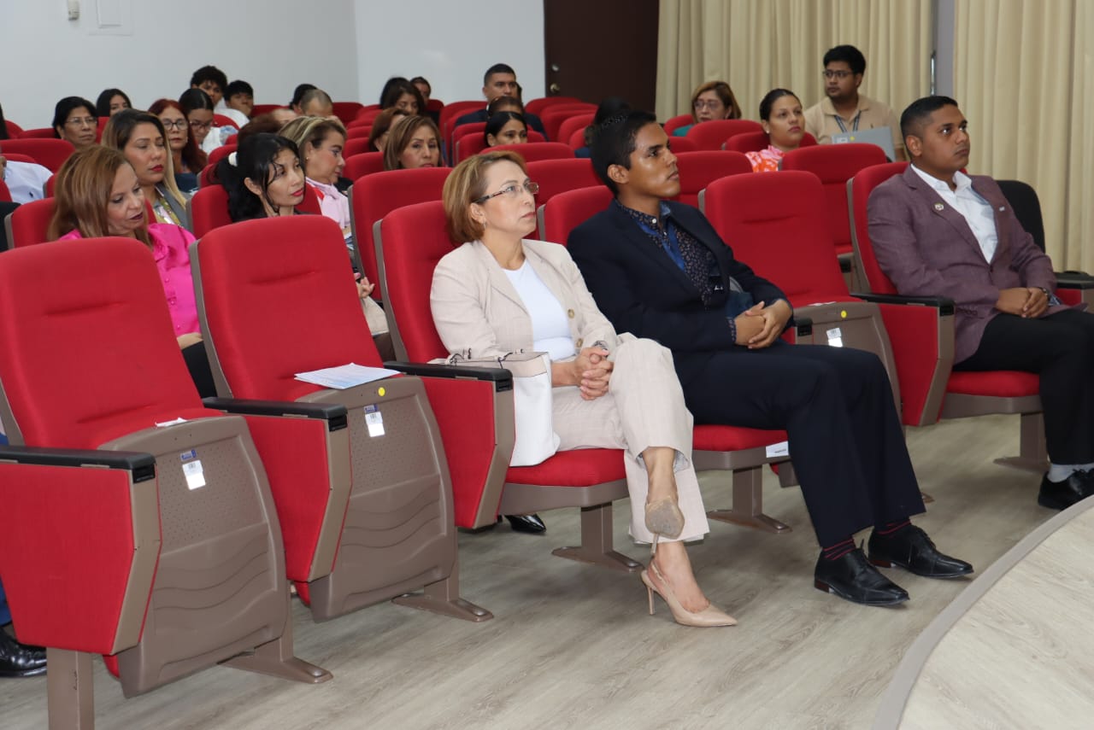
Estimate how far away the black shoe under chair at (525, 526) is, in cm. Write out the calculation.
Edges: (504, 517), (545, 532)
True size ≈ 13.2 cm
Apparent size = √((545 - 504)² + (532 - 517)²) = 44 px
Focal length ≈ 1290 px
Depth = focal length × true size / apparent size = 1290 × 13.2 / 44 = 387.0 cm
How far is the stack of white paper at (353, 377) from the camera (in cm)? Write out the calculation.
Edges: (295, 378), (399, 372)
True size ≈ 23.7 cm
Apparent size = √((399 - 295)² + (378 - 372)²) = 104 px
Depth = focal length × true size / apparent size = 1290 × 23.7 / 104 = 294.0 cm
